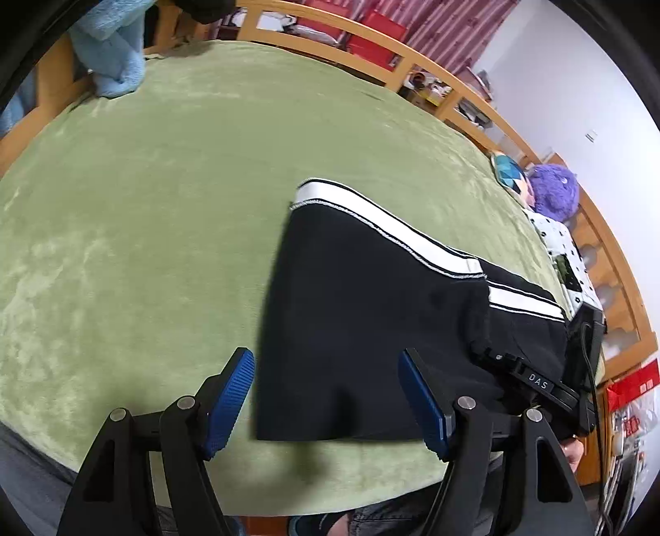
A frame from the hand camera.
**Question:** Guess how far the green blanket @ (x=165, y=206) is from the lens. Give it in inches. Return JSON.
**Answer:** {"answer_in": 8.4}

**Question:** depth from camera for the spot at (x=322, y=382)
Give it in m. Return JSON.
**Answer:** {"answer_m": 0.182}

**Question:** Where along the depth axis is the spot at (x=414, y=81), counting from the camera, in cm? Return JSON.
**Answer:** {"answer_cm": 136.6}

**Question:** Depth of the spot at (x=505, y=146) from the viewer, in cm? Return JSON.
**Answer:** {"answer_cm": 125.4}

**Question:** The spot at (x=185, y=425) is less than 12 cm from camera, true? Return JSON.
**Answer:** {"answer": true}

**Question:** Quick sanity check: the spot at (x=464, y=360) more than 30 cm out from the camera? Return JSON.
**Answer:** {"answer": false}

